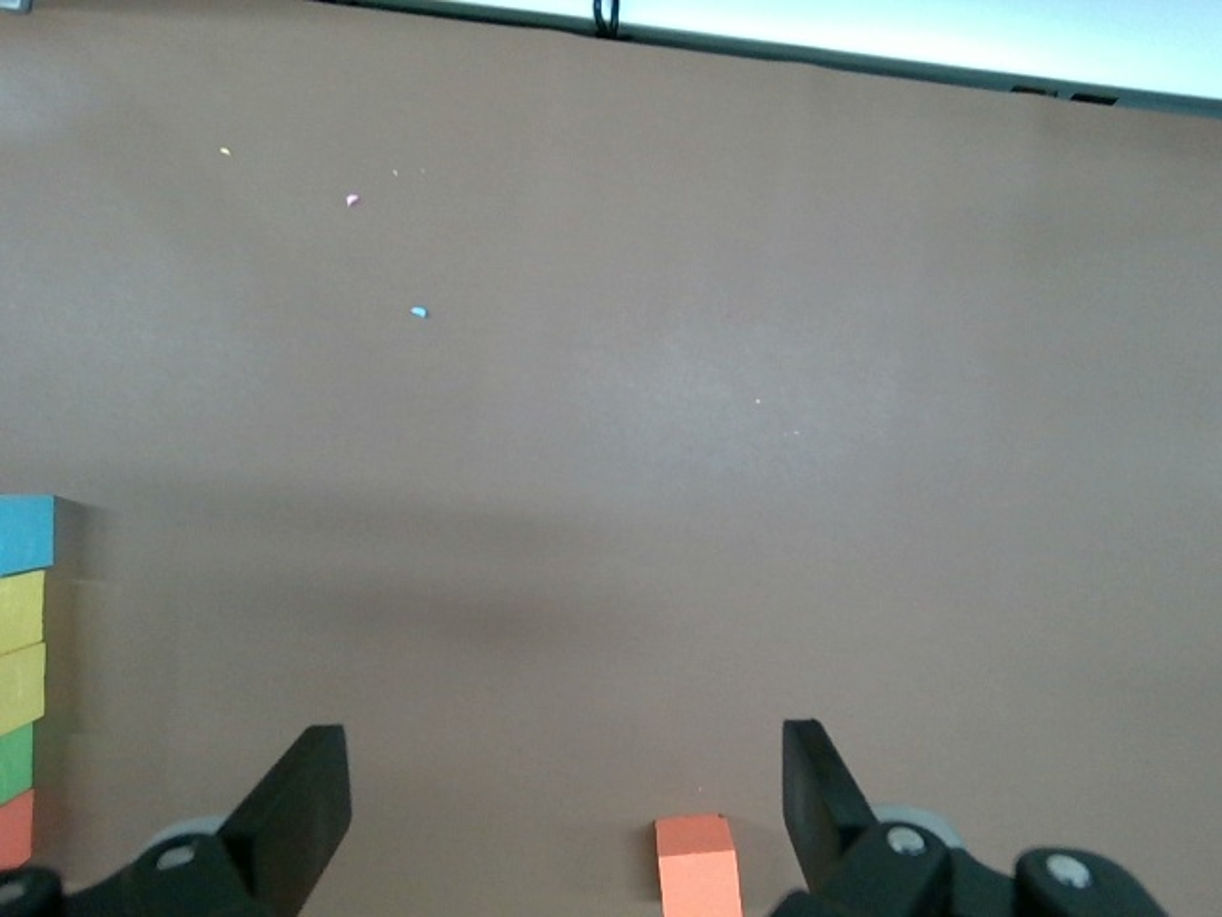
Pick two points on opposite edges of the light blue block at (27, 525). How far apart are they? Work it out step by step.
True size ≈ 6.0 cm
Edge pixels: (27, 495), (27, 570)
Apparent size = 570 - 495 = 75 px
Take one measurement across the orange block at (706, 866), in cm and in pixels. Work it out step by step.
True size ≈ 5.9 cm
Edge pixels: (659, 871), (735, 864)
Apparent size = sqrt((735 - 659)^2 + (871 - 864)^2) = 76 px
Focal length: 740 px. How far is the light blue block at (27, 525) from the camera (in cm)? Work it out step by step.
Distance = focal length * true size / apparent size = 740 * 6.0 / 75 = 59.2 cm
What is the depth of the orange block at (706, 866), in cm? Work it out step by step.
Distance = focal length * true size / apparent size = 740 * 5.9 / 76 = 57.4 cm
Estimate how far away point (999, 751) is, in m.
0.619
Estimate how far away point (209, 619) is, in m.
0.613
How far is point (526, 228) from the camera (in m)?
0.606
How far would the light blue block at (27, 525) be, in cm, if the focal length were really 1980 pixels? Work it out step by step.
Distance = focal length * true size / apparent size = 1980 * 6.0 / 75 = 158.4 cm
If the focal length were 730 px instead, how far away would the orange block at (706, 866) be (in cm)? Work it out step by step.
Distance = focal length * true size / apparent size = 730 * 5.9 / 76 = 56.7 cm
